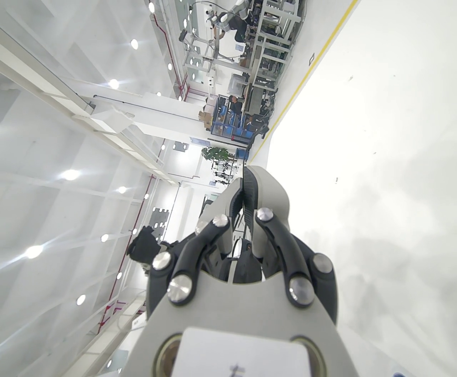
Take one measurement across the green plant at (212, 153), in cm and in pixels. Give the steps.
True span ≈ 109.6 cm
Endpoints: (201, 153), (230, 154)
Span in pixels = √((230 − 201)² + (154 − 153)²) = 29 px
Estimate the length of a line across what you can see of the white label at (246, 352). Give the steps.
True span ≈ 3.6 cm
Endpoints: (178, 352), (306, 352)
Span in pixels = 306 − 178 = 128 px
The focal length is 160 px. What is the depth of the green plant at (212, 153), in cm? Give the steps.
Depth = focal length × true span ÷ span in pixels = 160 × 109.6 ÷ 29 = 604.7 cm
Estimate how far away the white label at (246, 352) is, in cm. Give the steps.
Depth = focal length × true span ÷ span in pixels = 160 × 3.6 ÷ 128 = 4.5 cm
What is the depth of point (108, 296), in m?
5.712
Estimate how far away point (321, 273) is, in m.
0.065
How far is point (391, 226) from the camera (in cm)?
18.4
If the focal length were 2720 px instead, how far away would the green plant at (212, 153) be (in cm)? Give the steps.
Depth = focal length × true span ÷ span in pixels = 2720 × 109.6 ÷ 29 = 10279.7 cm
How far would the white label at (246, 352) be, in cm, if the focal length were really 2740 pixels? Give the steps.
Depth = focal length × true span ÷ span in pixels = 2740 × 3.6 ÷ 128 = 77.1 cm
